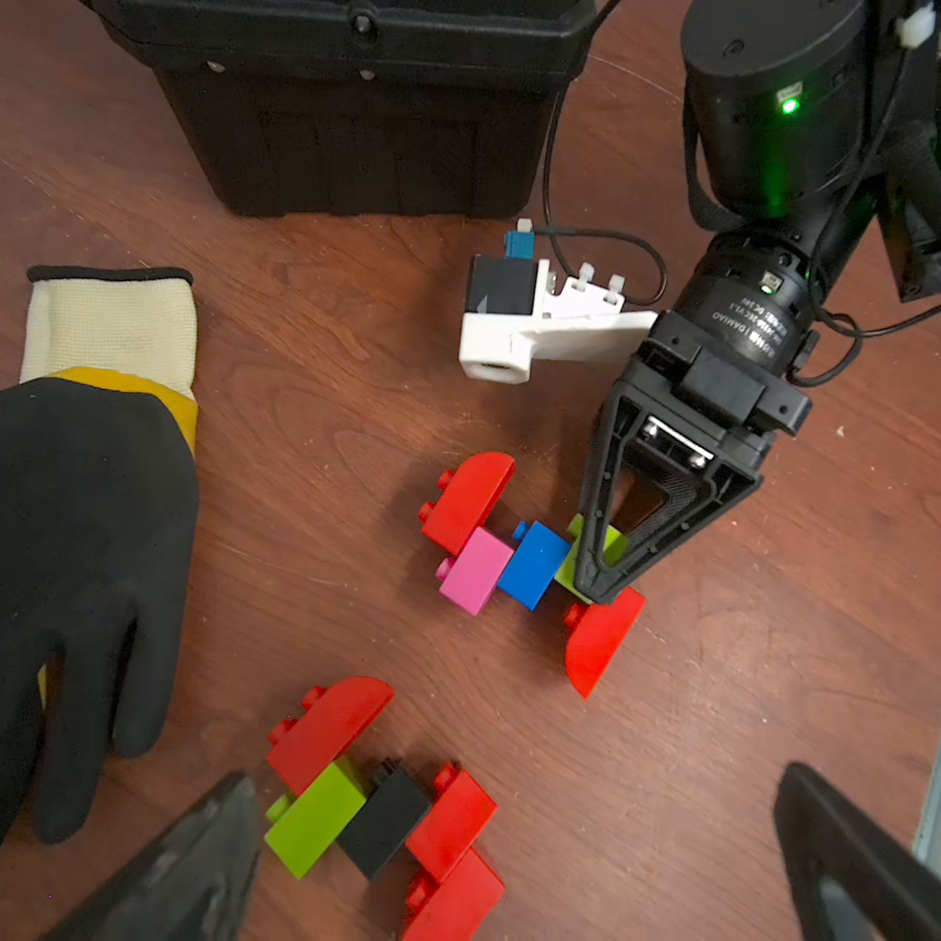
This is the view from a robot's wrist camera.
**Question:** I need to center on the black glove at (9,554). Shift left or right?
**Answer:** left

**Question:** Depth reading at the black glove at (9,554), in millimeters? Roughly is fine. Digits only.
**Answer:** 220

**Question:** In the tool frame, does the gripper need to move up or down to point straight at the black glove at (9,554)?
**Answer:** down

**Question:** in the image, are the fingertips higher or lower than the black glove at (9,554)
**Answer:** lower

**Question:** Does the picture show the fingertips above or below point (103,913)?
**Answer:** above

